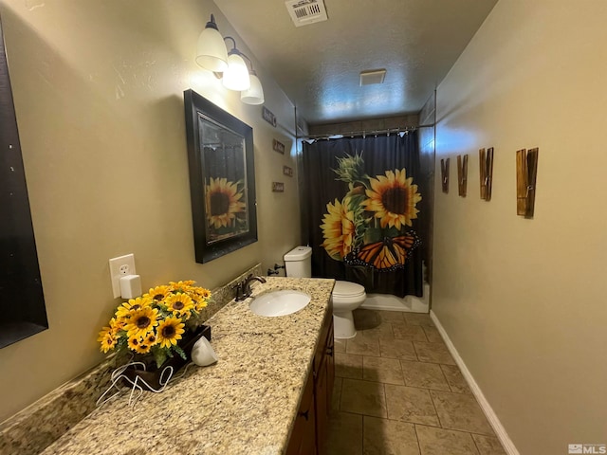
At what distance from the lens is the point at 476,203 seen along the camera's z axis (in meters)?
1.60

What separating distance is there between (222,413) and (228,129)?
4.03 ft

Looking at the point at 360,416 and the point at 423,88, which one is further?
the point at 423,88

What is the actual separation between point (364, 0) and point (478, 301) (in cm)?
188

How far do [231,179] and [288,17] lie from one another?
3.22 ft

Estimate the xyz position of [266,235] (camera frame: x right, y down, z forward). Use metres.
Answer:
(-0.28, 0.06, 1.91)

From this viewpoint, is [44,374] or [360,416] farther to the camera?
[360,416]

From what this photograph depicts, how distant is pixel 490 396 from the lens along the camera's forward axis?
56.4 inches

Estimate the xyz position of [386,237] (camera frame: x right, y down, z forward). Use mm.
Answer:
(895, 107, 2652)

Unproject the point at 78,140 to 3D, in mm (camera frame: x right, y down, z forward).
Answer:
(-604, -233, 659)

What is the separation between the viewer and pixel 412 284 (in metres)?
2.73

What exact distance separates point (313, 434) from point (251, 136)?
1.58 meters

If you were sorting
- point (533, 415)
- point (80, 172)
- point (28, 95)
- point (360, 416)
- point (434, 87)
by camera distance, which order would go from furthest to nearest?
point (434, 87)
point (360, 416)
point (533, 415)
point (80, 172)
point (28, 95)

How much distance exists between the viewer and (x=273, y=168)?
6.75 feet

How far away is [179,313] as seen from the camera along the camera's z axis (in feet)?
2.49

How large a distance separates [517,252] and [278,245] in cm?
156

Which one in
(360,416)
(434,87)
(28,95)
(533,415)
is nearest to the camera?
(28,95)

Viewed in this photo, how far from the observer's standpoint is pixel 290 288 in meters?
1.43

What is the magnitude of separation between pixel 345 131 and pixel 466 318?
8.34ft

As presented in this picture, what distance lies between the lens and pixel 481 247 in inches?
60.4

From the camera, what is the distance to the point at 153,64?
897 mm

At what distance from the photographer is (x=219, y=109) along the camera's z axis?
1.22 metres
